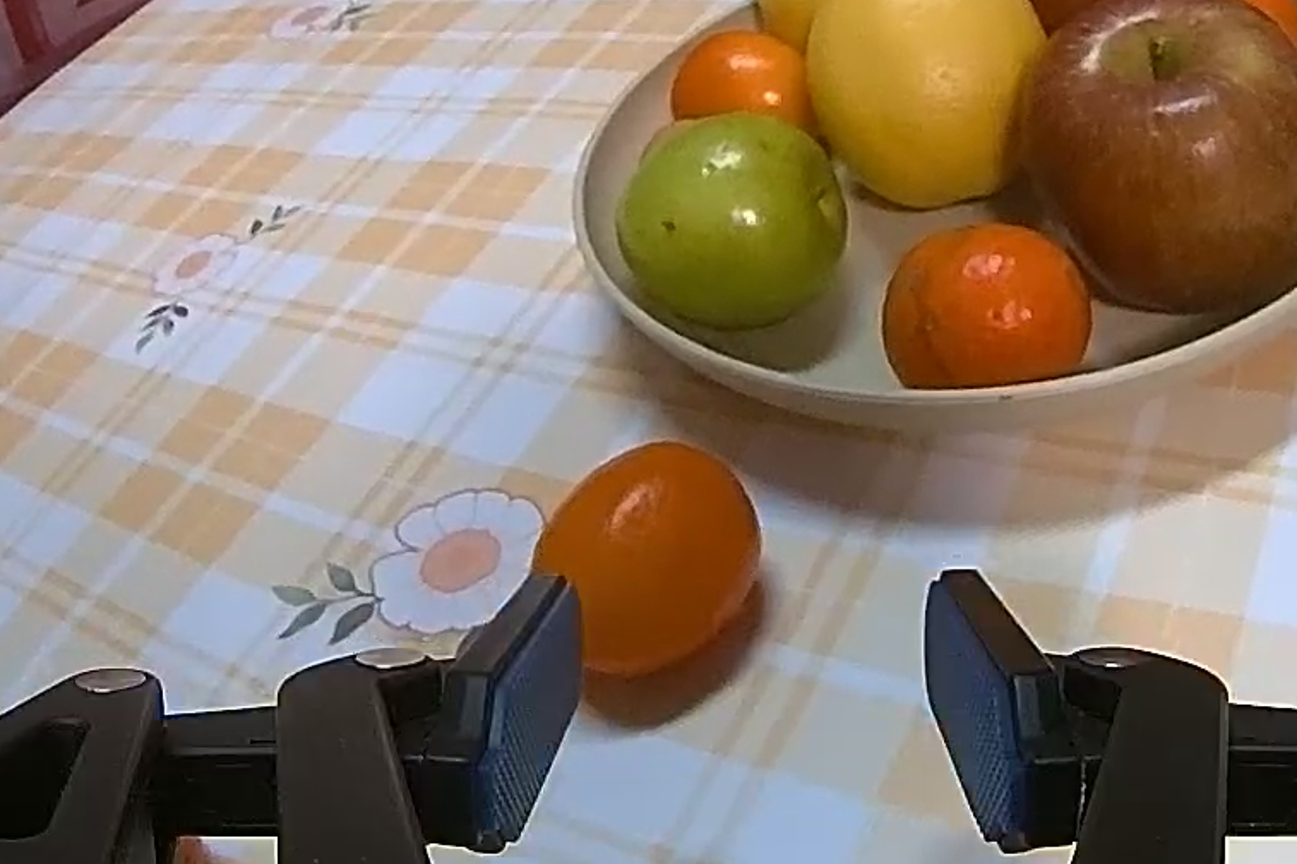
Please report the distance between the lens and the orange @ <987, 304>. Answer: 22.3 centimetres
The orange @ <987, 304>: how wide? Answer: 3.8 centimetres
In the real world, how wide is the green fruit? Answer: 4.8 centimetres
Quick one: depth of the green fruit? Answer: 25.9 centimetres
